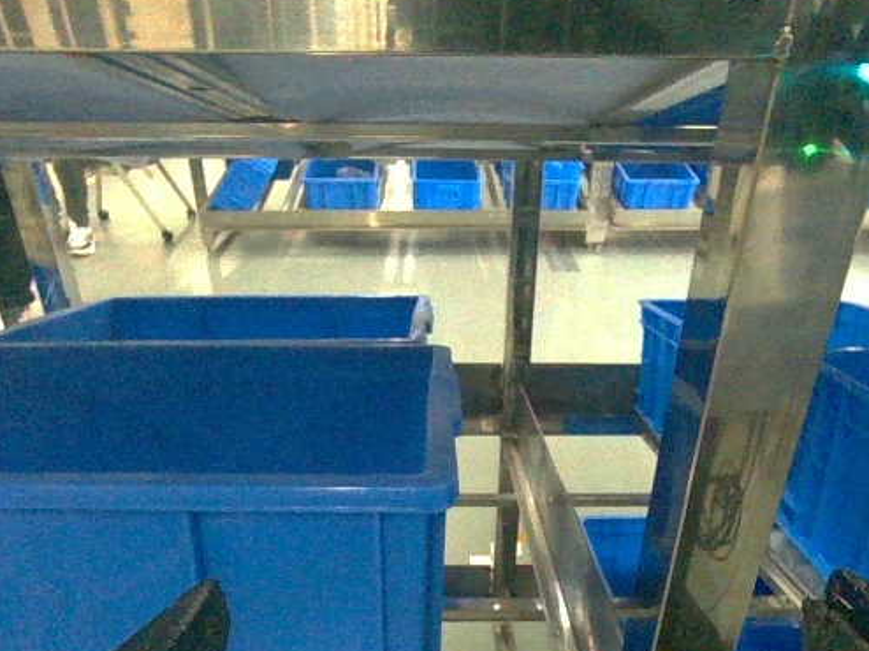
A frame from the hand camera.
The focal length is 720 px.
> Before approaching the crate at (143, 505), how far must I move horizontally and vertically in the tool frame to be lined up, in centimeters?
16.7 cm left, then 14.3 cm down
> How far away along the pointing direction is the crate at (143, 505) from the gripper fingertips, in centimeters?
around 21.1 cm
